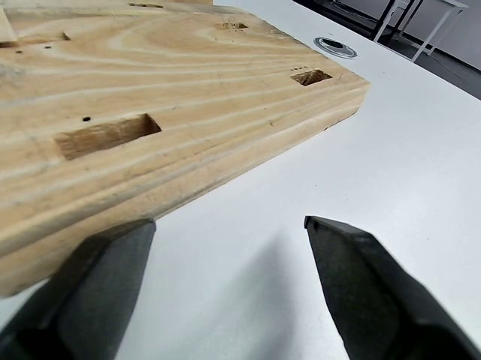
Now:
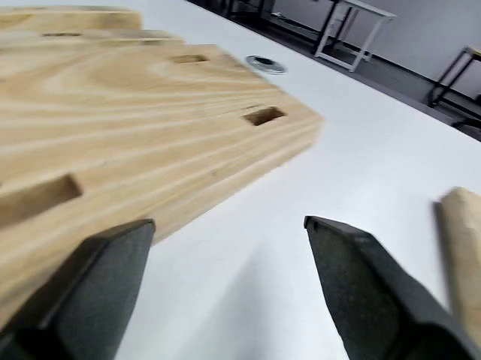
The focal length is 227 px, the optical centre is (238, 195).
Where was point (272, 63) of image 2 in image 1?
[342, 46]
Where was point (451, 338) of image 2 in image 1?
on the gripper
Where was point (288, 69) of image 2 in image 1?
[358, 53]
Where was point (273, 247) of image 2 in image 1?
hidden
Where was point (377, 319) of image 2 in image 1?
on the gripper
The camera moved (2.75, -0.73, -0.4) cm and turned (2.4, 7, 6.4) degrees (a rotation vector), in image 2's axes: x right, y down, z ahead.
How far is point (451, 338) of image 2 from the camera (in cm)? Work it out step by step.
Same point in image 1: it moves with the camera, so can't triangulate
Depth by eye ≈ 4.4 cm
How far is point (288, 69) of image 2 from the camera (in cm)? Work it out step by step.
Same point in image 1: (358, 53)
Lens distortion: small
Without the rotation = (358, 53) rotated by (-2.4, -7, -6.4) degrees = (308, 62)
Shift in x = 308 - 288 = 20 px
Pixels from centre = 308 - 238 = 70 px
Depth = (focal length × move right - pixels from centre × move ahead) / shift = (227 × 2.75 - 70 × (-0.4)) / 20 = (624.25 - (-28)) / 20 = 652.25 / 20 = 32.6 cm
